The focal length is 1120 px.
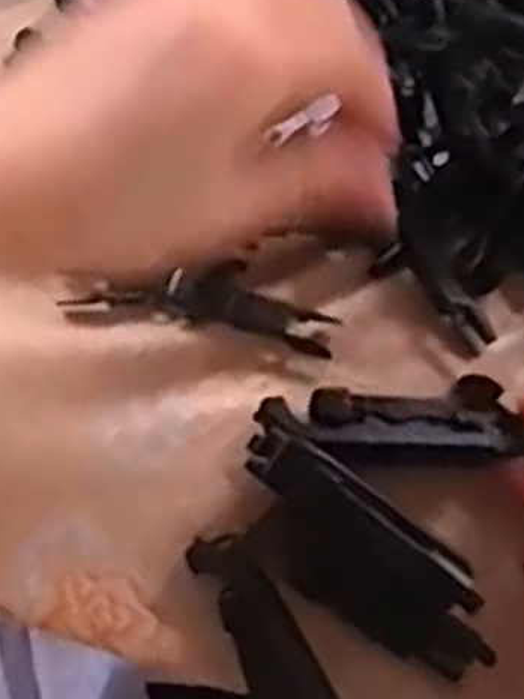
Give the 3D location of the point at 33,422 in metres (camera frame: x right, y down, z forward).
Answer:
(-0.072, 0.023, 0.348)

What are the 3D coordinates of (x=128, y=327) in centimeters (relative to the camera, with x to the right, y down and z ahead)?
(-4.3, -0.7, 35.8)

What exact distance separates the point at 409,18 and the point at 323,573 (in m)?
0.18

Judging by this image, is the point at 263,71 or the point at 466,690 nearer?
the point at 263,71

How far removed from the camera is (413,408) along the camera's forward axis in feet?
1.11

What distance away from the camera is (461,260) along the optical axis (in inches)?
14.16

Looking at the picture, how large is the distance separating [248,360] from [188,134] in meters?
0.10

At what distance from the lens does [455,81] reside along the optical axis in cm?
35.1

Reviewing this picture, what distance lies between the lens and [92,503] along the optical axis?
341 millimetres

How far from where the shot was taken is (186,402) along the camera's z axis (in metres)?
0.35

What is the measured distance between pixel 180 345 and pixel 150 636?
0.295 ft

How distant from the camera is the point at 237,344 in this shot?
358mm

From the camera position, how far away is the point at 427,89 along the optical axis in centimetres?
35.8

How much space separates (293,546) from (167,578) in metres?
0.04

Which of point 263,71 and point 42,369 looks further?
point 42,369

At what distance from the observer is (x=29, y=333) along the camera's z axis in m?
0.36

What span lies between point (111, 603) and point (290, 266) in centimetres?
12.0

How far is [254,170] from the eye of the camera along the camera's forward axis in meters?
0.28

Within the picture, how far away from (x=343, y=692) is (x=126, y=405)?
10.7 cm

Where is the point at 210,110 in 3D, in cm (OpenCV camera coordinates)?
(-1.2, -5.8, 26.7)
